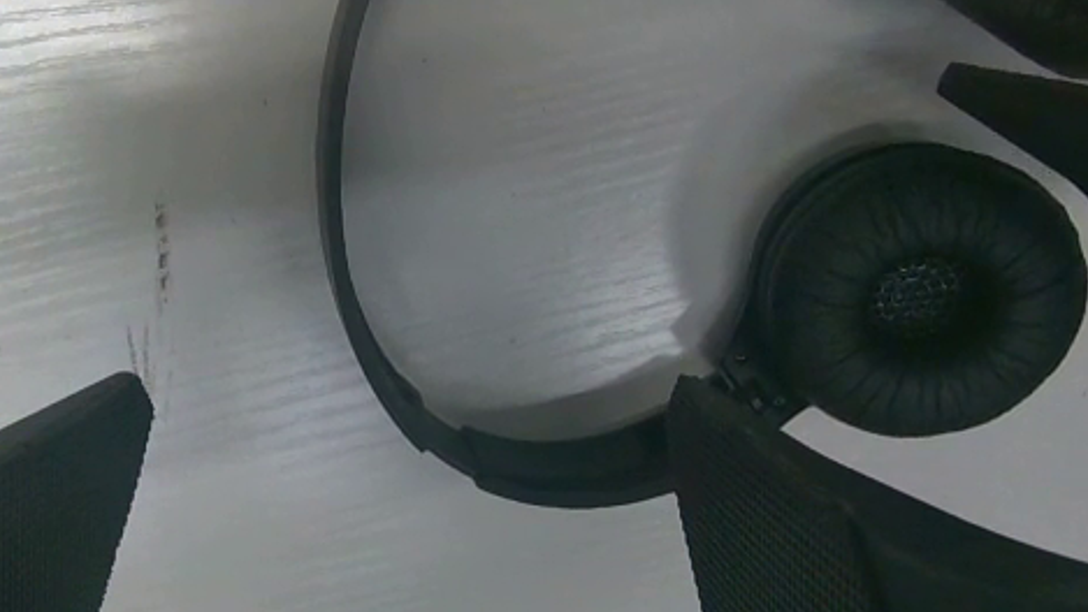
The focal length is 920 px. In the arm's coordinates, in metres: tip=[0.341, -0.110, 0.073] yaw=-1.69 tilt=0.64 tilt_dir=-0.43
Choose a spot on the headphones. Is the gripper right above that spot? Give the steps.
Headphones: at (915, 295)
Where the gripper would land: (355, 295)
Offset right in the picture ≈ 0.123 m
Offset up in the picture ≈ 0.001 m
Picture right, in the arm's axes = (cos(yaw), sin(yaw)) = (cos(-1.69), sin(-1.69)) = (-0.119, -0.993)
Picture up, in the arm's axes = (-sin(yaw), cos(yaw)) = (0.993, -0.119)
Move = offset right × picture right + offset up × picture up = 0.123 × (-0.119, -0.993) + 0.001 × (0.993, -0.119) = (-0.014, -0.122) m
Goal = tip + move = (0.341, -0.110) + (-0.014, -0.122) = (0.327, -0.232) m
Length of the move = √((-0.014)² + (-0.122)²) = 0.123 m
Lined up (within 0.02 m)? 0.123 ≥ 0.02, so no
